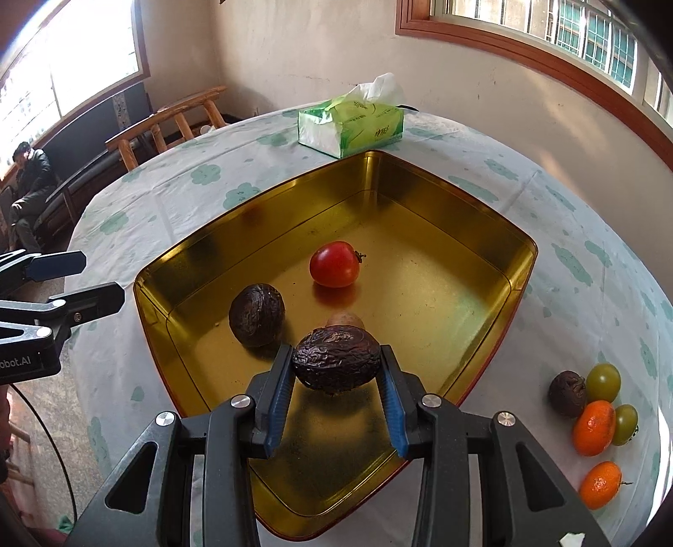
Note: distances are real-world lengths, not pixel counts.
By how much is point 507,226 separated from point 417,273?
8.4 centimetres

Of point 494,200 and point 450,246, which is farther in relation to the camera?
point 494,200

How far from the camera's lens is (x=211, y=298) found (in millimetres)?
180

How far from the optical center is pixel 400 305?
0.581 feet

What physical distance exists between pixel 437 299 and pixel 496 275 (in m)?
0.068

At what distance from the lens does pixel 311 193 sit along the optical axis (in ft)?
0.684

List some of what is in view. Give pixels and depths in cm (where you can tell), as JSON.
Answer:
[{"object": "counter", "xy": [567, 235]}, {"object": "red tomato", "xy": [335, 263], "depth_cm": 16.8}, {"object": "wrinkled dark fruit", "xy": [336, 362], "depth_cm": 10.1}, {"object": "gold tin", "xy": [420, 210], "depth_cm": 22.6}, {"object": "green tissue box", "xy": [351, 126], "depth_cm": 27.7}, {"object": "small brown fruit", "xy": [345, 320]}]

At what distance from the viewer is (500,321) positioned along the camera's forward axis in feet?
0.470

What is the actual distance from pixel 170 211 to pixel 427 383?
310mm

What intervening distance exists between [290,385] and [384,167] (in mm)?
207

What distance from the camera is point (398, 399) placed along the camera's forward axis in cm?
8.0

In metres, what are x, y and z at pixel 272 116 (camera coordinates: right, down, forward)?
(-0.127, -0.346, 0.437)

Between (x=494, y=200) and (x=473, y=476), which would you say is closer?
(x=473, y=476)

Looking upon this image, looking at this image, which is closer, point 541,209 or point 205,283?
point 205,283

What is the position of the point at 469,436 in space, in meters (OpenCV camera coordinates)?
(0.042, 0.047, 0.063)

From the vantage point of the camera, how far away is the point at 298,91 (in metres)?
1.096

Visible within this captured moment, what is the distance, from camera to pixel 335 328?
11.4 cm

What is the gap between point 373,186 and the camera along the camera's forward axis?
24.7 centimetres
